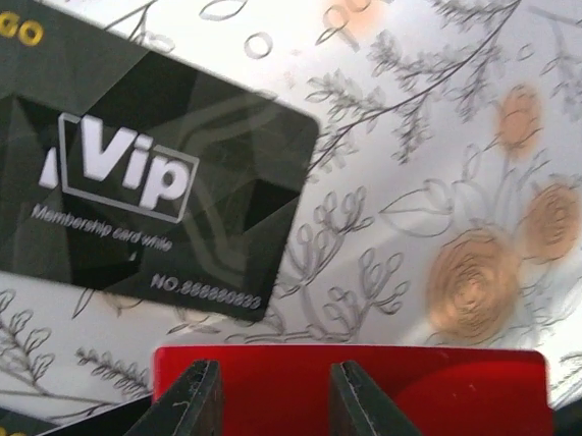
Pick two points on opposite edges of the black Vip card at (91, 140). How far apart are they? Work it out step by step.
Real size: about 5.3 cm
Edges: (51, 279), (122, 38)
Size in the image = sqrt((122 - 51)^2 + (279 - 38)^2) = 251 px
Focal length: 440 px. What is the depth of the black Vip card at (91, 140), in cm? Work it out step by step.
Depth = focal length * real size / size in the image = 440 * 5.3 / 251 = 9.3 cm
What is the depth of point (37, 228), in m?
0.09
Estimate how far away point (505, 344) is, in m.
0.15
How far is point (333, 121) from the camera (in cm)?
11.4
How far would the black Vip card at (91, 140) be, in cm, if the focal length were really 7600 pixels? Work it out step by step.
Depth = focal length * real size / size in the image = 7600 * 5.3 / 251 = 160.5 cm
